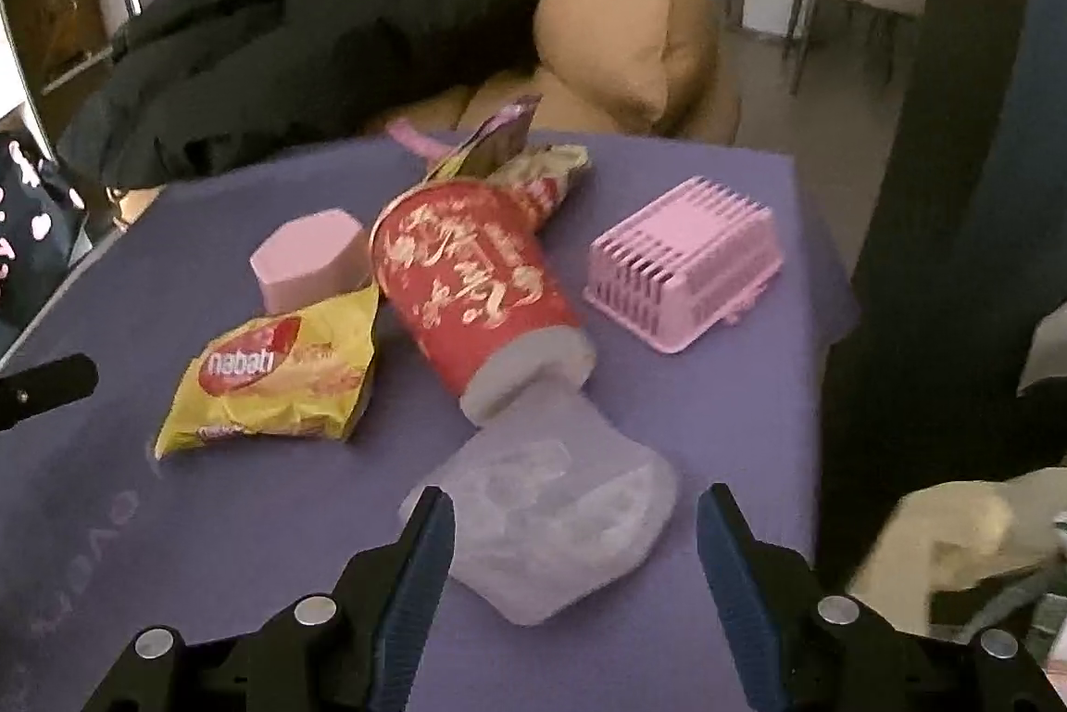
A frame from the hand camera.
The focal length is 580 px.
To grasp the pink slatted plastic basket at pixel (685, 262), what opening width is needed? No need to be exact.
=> approximately 0.06 meters
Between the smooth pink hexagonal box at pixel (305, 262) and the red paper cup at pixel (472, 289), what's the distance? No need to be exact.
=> approximately 0.12 meters
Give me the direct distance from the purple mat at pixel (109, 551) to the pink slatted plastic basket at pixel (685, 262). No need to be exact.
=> approximately 0.28 meters
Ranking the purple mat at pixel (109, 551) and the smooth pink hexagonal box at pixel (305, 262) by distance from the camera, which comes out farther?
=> the smooth pink hexagonal box
